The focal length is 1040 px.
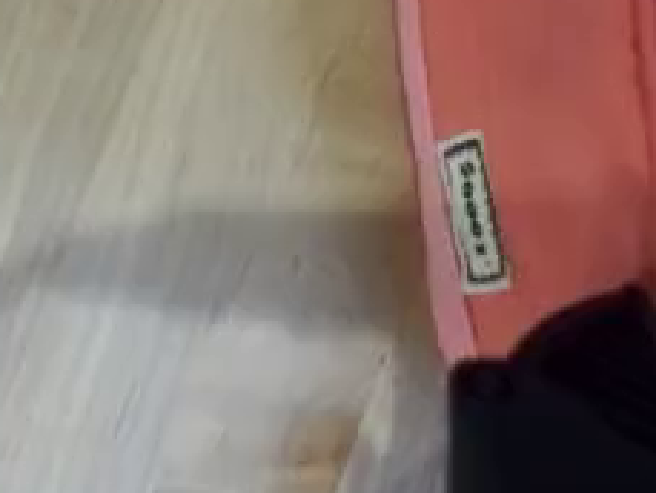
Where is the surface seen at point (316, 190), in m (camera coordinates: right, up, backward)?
(-0.003, 0.015, -0.288)

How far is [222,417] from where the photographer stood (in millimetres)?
283

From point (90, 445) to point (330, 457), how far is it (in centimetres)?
6.4

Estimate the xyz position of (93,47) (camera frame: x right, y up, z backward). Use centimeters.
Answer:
(-6.3, 5.4, -29.4)

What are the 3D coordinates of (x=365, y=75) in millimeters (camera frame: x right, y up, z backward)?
(11, 47, -290)

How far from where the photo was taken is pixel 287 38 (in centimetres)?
29.2

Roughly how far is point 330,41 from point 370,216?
0.050m

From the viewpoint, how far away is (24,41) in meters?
0.295

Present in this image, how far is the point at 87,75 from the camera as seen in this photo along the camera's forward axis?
0.293m

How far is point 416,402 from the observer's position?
0.281 m

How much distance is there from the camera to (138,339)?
286 millimetres

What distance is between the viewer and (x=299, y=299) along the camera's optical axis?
0.285 m

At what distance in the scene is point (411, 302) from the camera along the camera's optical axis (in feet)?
0.930

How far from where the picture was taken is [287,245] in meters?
0.286
